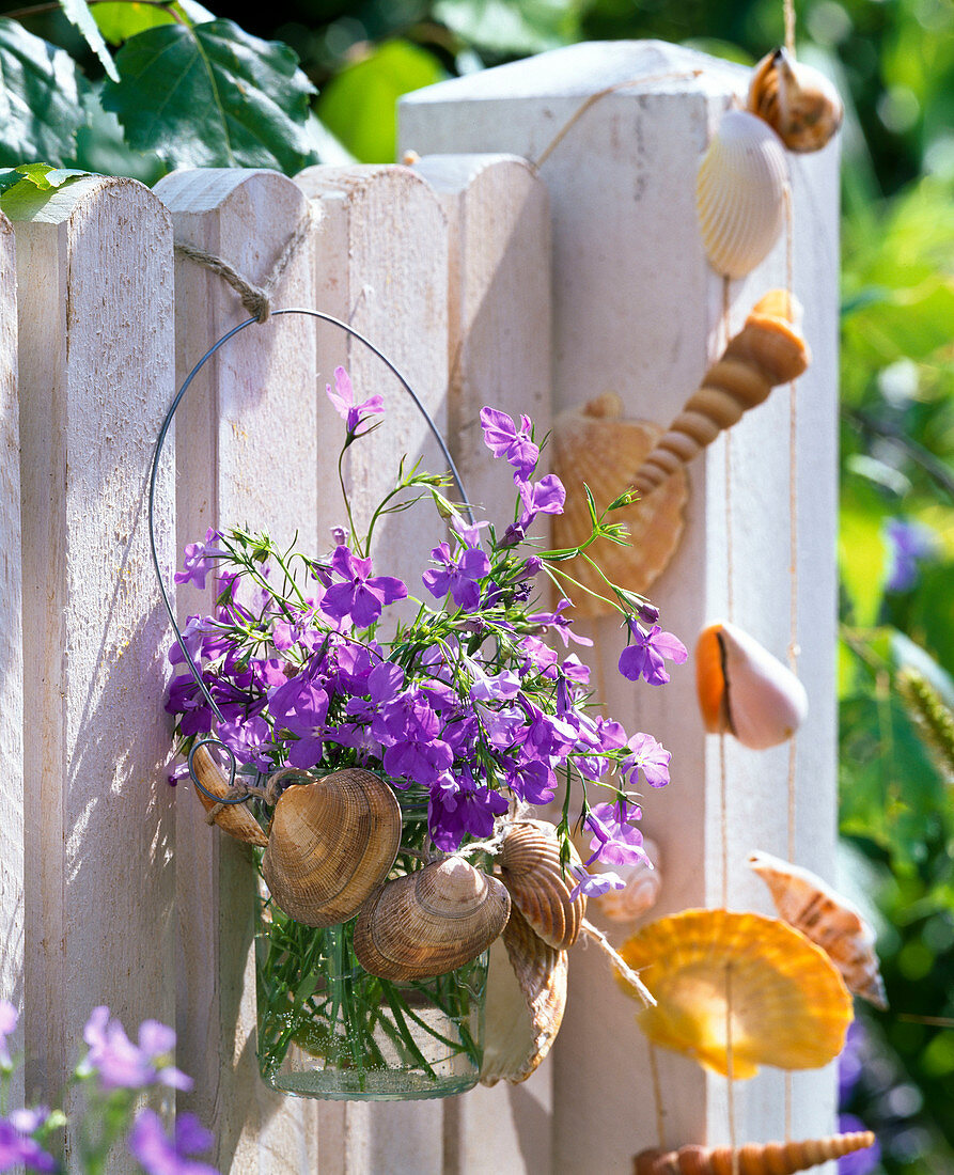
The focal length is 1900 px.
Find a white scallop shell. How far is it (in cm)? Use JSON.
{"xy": [741, 192], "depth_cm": 63.9}
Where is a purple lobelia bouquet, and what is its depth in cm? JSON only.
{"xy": [402, 767], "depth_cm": 48.6}
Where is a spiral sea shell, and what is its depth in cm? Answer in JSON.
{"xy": [732, 385], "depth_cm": 64.3}
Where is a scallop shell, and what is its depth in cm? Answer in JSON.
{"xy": [745, 985], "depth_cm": 64.4}
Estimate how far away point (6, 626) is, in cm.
48.7
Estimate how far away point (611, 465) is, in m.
0.674
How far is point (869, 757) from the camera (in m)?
0.879
